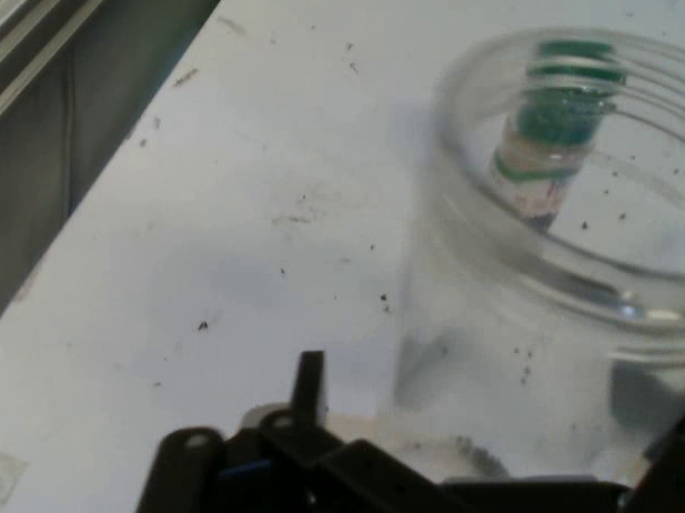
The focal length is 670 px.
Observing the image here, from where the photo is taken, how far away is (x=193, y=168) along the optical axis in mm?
353

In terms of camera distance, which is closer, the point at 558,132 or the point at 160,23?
the point at 558,132

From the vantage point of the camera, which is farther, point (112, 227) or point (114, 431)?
point (112, 227)

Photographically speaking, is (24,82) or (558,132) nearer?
(558,132)

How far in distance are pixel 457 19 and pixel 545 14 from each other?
5.7 centimetres

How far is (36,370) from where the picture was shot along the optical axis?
284 millimetres

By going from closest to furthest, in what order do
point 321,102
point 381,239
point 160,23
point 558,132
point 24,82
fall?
point 558,132
point 381,239
point 321,102
point 24,82
point 160,23

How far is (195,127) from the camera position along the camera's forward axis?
37.0 cm

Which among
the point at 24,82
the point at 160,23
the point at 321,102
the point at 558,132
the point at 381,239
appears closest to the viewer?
the point at 558,132

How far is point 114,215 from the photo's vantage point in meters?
0.333

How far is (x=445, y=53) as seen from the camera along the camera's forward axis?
41.1 cm

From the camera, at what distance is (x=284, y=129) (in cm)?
37.1

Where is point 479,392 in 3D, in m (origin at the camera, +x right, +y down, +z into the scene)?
(0.056, 0.056, 0.276)

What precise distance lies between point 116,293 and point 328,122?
14.8 centimetres

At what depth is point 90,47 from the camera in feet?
2.138

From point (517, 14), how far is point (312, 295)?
0.250 metres

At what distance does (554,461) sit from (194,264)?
0.584 ft

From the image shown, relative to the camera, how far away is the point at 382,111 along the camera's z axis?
0.381 metres

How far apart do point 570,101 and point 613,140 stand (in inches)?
5.19

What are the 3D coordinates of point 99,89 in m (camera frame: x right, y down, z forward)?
(-0.250, -0.172, 0.695)

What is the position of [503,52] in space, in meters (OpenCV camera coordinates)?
(0.094, -0.120, 0.397)

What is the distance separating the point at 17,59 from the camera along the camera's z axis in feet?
1.493

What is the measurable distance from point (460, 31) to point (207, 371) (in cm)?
27.1
